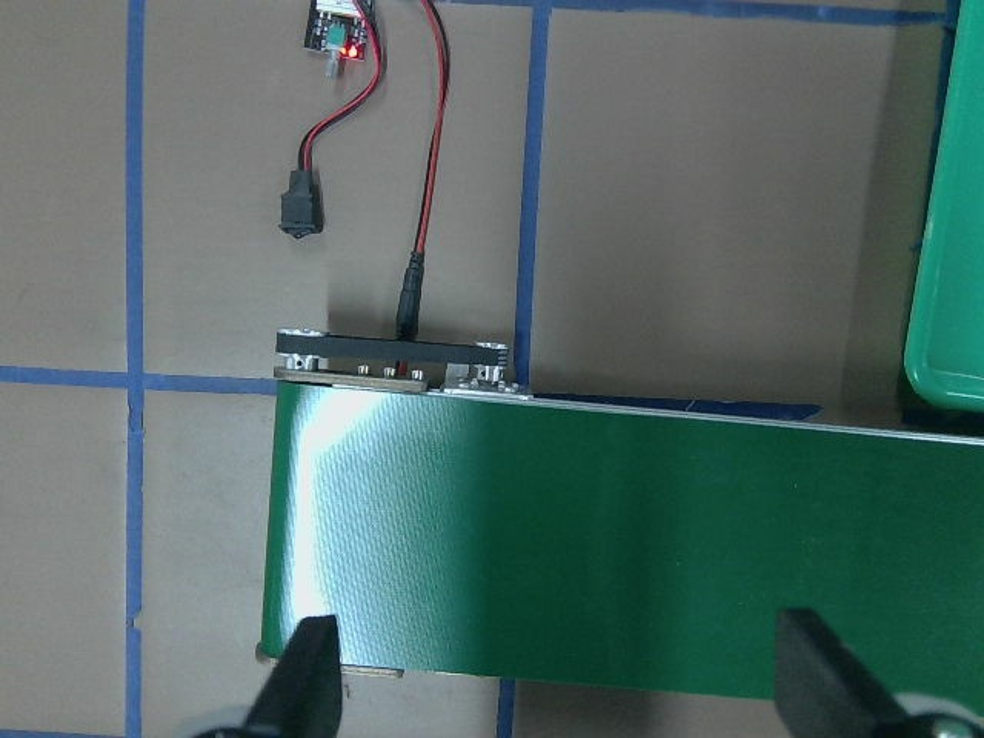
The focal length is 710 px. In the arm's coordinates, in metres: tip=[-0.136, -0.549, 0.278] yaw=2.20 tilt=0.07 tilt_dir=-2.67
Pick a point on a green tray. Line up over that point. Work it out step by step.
Green tray: pixel (944, 352)
Spot straight below the gripper: (519, 463)
Offset right in the image ≈ 0.262 m
Offset up in the image ≈ 0.049 m
Image right, in the arm's axes = (cos(yaw), sin(yaw)) = (cos(2.20), sin(2.20)) = (-0.589, 0.808)
Image up, in the arm's axes = (-sin(yaw), cos(yaw)) = (-0.808, -0.589)
Move = offset right × image right + offset up × image up = 0.262 × (-0.589, 0.808) + 0.049 × (-0.808, -0.589) = (-0.194, 0.183) m
New position = tip + move = (-0.136, -0.549) + (-0.194, 0.183) = (-0.330, -0.366) m
Length of the move = √((-0.194)² + 0.183²) = 0.267 m
Lined up to begin with (within 0.02 m)? 0.267 ≥ 0.02, so no
